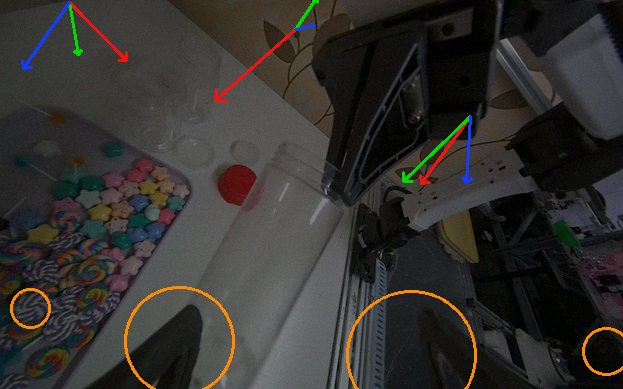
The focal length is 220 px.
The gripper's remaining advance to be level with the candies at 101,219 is 175mm.
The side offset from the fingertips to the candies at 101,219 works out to 271mm left.
